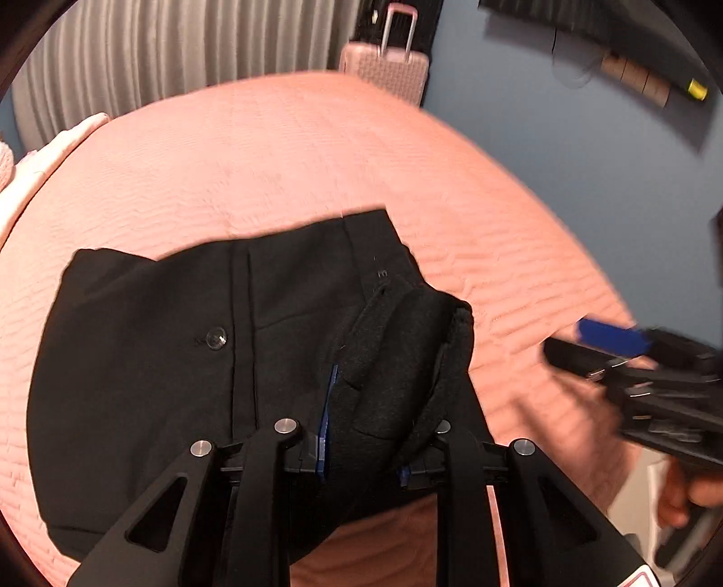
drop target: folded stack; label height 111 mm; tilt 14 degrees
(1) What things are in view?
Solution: A black garment on a pink quilted bed, black grippers, a pink suitcase, a grey curtain, a blue wall and part of a wall-mounted screen.
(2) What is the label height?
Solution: 111 mm
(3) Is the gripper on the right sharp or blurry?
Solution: The gripper on the right looks blurry.
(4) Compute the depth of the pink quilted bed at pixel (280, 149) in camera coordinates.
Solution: 34.9 cm
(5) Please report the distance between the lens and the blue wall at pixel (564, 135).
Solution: 64.7 cm
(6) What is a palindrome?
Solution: A palindrome is a word or phrase that reads the same forwards and backwards.
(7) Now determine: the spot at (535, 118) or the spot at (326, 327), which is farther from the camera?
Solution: the spot at (535, 118)
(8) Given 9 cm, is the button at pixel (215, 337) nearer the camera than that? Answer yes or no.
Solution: no
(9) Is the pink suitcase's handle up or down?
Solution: Up
